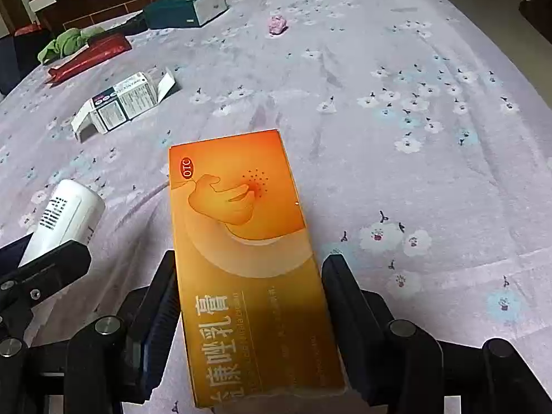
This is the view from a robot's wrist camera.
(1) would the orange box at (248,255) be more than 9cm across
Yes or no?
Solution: No
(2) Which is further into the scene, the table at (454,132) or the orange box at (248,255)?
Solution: The table, by depth.
